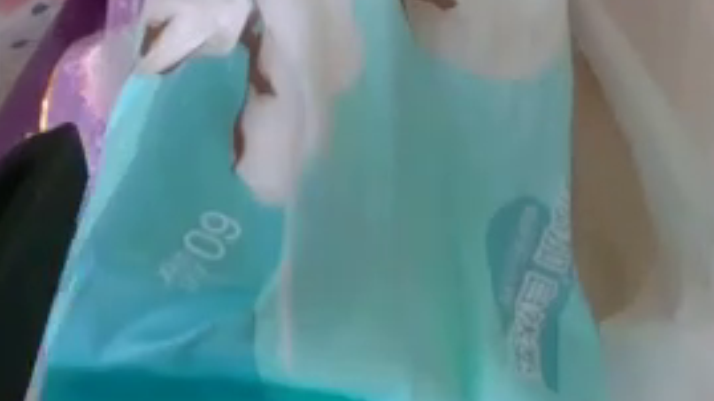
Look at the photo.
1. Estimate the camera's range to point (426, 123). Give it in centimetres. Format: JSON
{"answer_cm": 15}
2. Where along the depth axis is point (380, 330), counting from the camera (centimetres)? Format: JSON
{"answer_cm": 15}
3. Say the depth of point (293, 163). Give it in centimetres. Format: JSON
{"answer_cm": 14}
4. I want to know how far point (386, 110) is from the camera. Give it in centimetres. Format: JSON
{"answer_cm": 15}
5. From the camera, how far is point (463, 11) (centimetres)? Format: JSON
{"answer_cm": 16}
